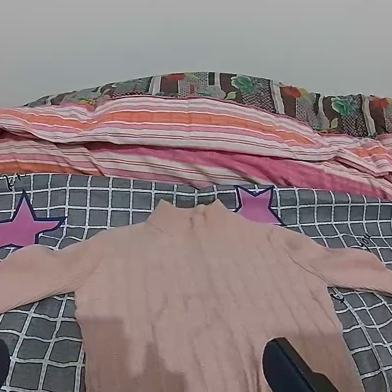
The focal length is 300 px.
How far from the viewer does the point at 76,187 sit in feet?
1.869

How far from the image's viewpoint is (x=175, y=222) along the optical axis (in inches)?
22.06

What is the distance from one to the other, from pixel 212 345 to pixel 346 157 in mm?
540

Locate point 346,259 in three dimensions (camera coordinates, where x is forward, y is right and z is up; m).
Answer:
(0.501, 0.279, -0.100)

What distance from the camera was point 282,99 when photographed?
0.739 meters

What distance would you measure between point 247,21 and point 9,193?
0.736 metres

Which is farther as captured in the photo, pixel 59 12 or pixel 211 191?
pixel 59 12

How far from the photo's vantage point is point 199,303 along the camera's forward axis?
38.6cm

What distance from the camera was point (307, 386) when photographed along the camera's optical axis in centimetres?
7.4

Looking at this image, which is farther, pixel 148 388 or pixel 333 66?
pixel 333 66

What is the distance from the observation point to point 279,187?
2.034 ft

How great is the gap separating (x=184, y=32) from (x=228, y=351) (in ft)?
2.486

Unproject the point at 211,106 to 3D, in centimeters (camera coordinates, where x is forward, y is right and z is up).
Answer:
(66.2, 4.1, 20.0)

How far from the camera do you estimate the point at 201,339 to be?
32.7 centimetres

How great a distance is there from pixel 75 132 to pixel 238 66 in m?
0.463

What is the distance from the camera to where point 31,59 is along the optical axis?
78.3 centimetres

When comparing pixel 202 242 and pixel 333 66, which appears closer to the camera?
pixel 202 242

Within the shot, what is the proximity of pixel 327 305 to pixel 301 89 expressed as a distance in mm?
594

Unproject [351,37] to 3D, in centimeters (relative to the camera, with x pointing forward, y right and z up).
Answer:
(72.0, 47.0, 47.6)

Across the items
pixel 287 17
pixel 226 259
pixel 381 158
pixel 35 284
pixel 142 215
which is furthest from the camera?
pixel 287 17

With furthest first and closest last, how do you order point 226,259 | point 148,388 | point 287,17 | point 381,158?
1. point 287,17
2. point 381,158
3. point 226,259
4. point 148,388

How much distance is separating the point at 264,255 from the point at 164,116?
341 mm

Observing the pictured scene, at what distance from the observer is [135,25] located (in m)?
0.742
